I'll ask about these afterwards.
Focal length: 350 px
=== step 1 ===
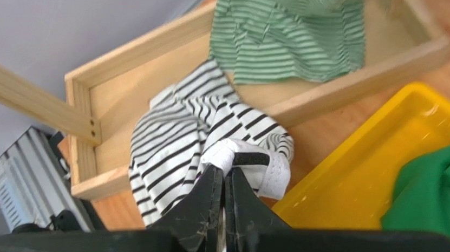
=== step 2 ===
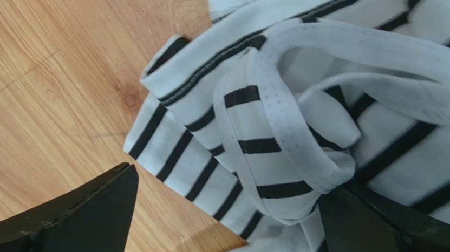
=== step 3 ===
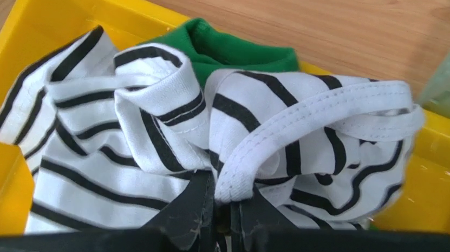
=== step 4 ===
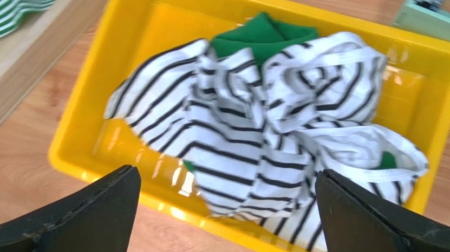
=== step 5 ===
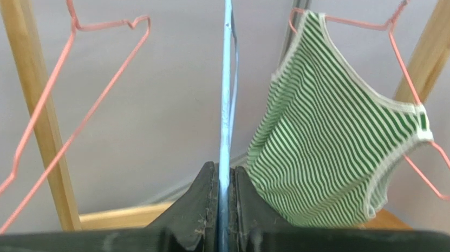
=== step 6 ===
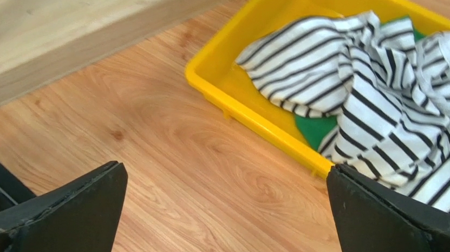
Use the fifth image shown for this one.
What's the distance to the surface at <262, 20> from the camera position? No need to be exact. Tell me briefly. Somewhere near 31 in.
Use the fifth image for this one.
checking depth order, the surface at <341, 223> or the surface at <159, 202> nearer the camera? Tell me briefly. The surface at <341, 223>, it seems.
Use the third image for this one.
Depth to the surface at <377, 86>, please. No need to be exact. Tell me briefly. Around 5 in.
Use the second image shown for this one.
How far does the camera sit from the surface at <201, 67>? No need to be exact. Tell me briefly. 6 in from the camera.
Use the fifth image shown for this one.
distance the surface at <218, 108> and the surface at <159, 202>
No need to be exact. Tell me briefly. Looks like 11 in.
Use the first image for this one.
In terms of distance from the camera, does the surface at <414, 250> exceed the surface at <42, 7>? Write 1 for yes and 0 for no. 0
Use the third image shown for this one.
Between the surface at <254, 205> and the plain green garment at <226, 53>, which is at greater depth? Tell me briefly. The farther one is the plain green garment at <226, 53>.
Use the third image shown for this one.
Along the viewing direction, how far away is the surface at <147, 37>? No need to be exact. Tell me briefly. Estimated at 12 in.
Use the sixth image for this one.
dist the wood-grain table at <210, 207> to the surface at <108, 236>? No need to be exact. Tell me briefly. Straight line: 11 in.
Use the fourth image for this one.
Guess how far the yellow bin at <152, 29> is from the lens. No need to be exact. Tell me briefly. Maybe 18 in.
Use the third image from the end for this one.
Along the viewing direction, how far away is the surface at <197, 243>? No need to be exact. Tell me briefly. 16 in or so.
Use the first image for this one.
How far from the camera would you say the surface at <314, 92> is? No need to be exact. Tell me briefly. Maybe 18 in.
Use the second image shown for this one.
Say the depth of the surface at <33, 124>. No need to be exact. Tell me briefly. The surface at <33, 124> sits about 7 in away.
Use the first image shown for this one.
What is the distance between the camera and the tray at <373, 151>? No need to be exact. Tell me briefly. Its depth is about 18 in.
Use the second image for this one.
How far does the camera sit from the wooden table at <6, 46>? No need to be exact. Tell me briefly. Roughly 7 in from the viewpoint.
